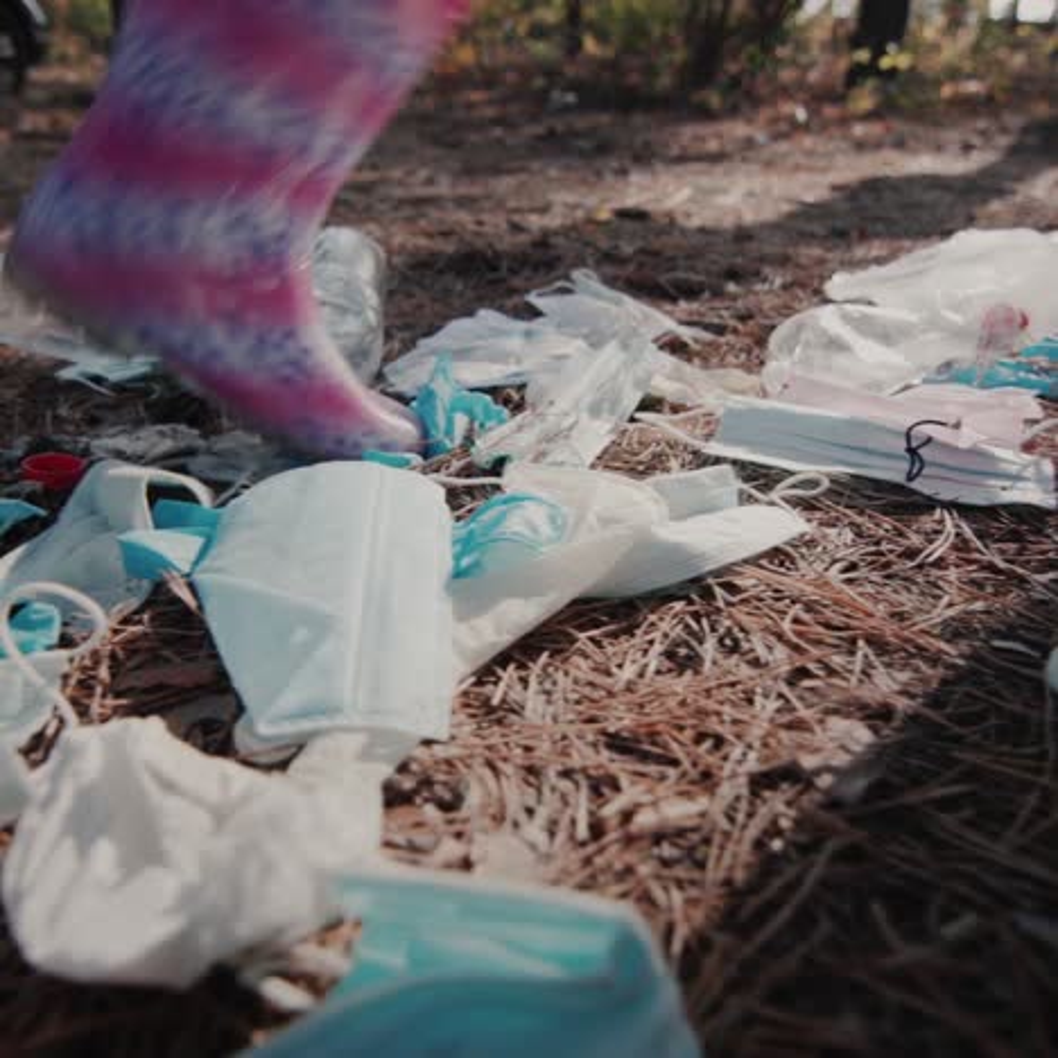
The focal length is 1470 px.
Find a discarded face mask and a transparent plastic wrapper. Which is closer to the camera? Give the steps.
Discarded face mask: pixel (328, 602), depth: about 65.4 cm
Transparent plastic wrapper: pixel (575, 408), depth: about 91.7 cm
Depths: 65.4 < 91.7
Closer: discarded face mask
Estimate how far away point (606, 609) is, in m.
0.719
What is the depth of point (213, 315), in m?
0.788
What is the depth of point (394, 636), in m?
0.646
